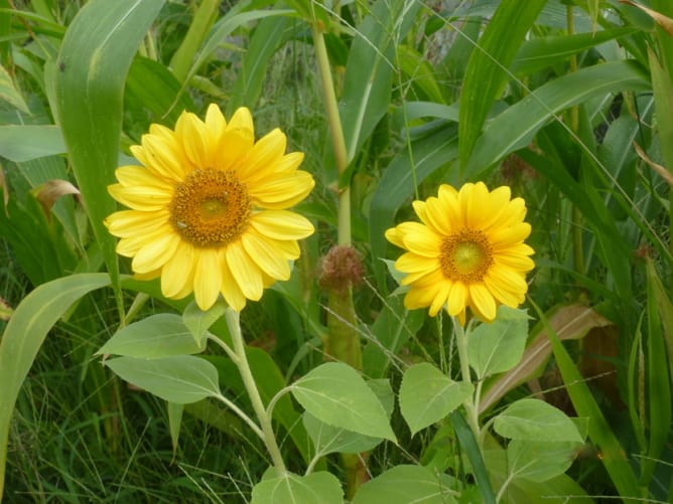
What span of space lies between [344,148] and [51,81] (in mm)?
387

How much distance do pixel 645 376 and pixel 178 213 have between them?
2.29 ft

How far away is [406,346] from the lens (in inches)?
52.5

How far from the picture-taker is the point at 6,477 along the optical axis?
1232 mm

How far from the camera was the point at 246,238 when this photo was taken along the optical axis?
2.21ft

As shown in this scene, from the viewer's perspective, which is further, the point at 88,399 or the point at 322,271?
the point at 88,399

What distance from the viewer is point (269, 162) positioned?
668 millimetres

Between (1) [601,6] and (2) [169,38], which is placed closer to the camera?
(1) [601,6]

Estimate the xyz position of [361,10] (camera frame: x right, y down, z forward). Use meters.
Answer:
(0.04, -0.37, 1.36)

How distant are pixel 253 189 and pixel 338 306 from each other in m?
0.38

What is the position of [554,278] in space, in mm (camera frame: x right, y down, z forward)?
(337, 41, 1394)

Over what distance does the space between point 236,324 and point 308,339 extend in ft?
1.89

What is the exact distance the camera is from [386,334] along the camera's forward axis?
112cm

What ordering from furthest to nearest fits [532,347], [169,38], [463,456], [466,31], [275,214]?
[169,38]
[466,31]
[532,347]
[463,456]
[275,214]

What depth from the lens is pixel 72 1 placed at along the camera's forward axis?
1.86 meters

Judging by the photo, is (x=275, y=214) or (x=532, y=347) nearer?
(x=275, y=214)

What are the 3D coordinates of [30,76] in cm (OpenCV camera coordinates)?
(-55, -32, 163)

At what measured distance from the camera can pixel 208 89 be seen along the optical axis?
155cm

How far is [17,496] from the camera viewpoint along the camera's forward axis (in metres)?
1.23

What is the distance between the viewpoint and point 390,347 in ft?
3.61

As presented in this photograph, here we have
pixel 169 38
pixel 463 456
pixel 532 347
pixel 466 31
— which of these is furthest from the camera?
pixel 169 38

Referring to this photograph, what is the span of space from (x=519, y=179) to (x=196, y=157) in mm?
816

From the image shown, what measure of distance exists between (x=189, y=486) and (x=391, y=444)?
0.27m
